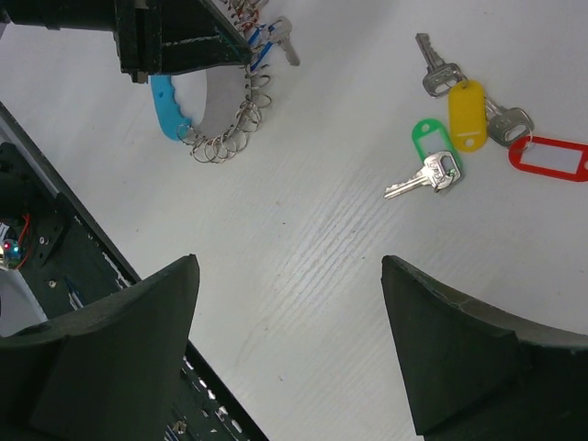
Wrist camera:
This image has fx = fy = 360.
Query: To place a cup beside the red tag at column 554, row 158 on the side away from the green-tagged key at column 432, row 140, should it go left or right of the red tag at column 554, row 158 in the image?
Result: Right.
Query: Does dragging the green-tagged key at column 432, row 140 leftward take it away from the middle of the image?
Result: No.
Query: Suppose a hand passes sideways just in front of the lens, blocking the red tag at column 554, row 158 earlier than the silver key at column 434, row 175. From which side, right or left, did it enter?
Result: Right.
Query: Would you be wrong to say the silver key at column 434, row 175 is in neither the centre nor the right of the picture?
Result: Yes.
